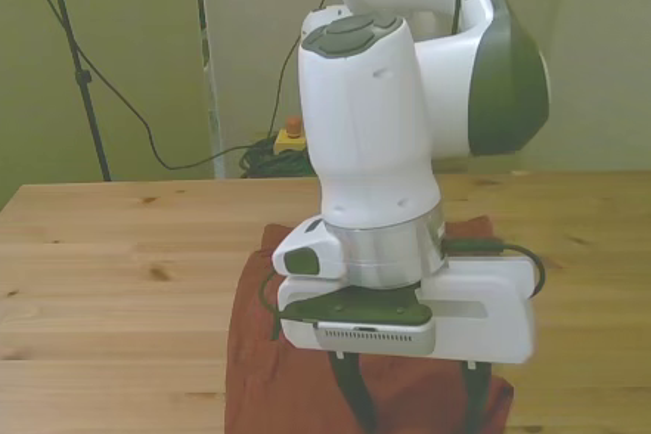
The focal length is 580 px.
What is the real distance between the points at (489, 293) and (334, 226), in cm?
11.7
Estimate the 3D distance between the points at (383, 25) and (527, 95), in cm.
12.8
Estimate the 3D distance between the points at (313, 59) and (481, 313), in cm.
21.6
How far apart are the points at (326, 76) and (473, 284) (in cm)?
17.8
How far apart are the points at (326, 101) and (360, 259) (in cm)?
11.3
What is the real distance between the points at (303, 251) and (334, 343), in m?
0.095
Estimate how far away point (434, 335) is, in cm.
44.2
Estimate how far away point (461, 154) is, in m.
0.464
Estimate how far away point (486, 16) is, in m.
0.472
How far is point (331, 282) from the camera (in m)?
0.449
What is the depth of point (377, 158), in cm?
37.7
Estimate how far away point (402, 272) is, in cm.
40.8
